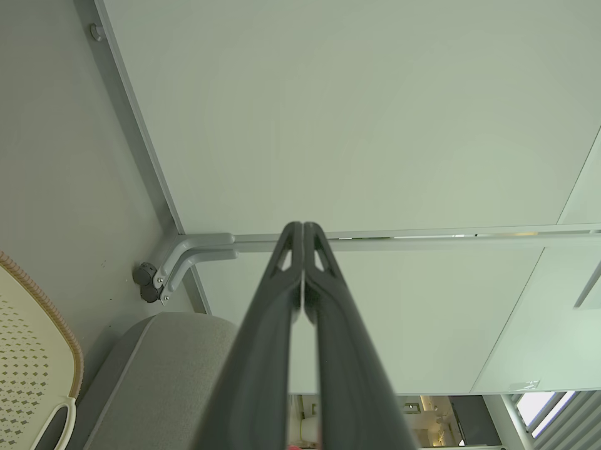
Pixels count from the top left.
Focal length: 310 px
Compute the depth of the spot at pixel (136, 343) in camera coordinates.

Depth: 66cm.

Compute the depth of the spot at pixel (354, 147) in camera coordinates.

Depth: 78cm.

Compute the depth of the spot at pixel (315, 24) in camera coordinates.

Depth: 61cm.

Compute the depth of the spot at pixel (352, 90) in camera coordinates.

Depth: 70cm.

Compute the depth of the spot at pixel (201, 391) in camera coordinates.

Depth: 57cm.

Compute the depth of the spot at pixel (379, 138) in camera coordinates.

Depth: 76cm.

